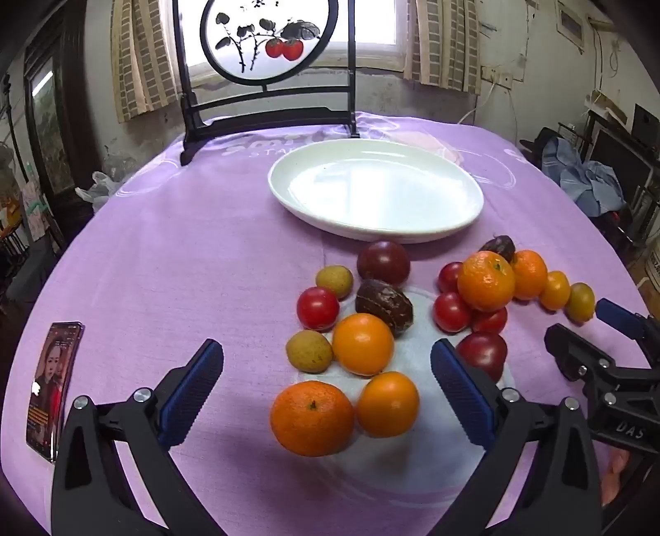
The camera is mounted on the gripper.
### How wide is the orange tomato located at [363, 341], for grasping purposes in metres? Number only.
0.037

### What distance separates the white oval plate located at [367, 190] from the camera in metres? Number only.
0.299

### The orange tomato located at [363, 341] is how far from the camera in metres? Number only.
0.139

### I want to know how far the dark wrinkled fruit located at [376, 298] is from the camera. In metres, please. Number only.
0.154

